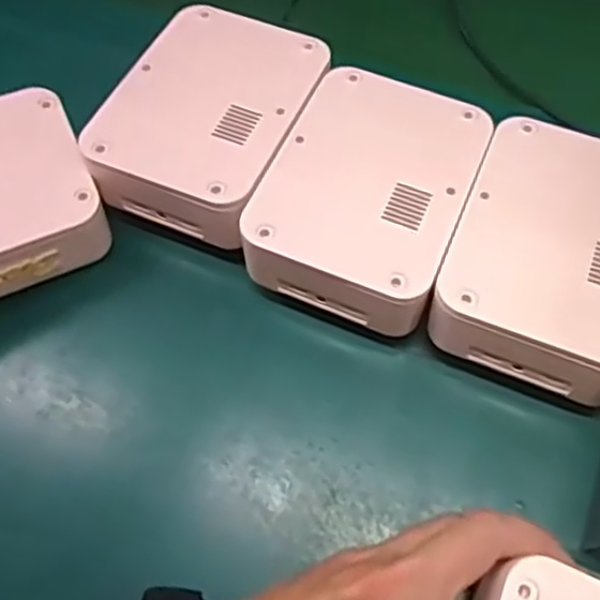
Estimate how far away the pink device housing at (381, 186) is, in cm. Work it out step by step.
Endpoints: (403, 84), (314, 308)
Real size ≈ 13.0 cm
Size in pixels = √((403 - 314)² + (308 - 84)²) = 241 px
Focal length ≈ 730 px
Distance = focal length × real size / size in pixels = 730 × 13.0 / 241 = 39.4 cm
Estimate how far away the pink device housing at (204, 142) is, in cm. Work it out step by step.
Endpoints: (247, 17), (149, 222)
Real size ≈ 12.6 cm
Size in pixels = √((247 - 149)² + (222 - 17)²) = 227 px
Distance = focal length × real size / size in pixels = 730 × 12.6 / 227 = 40.5 cm
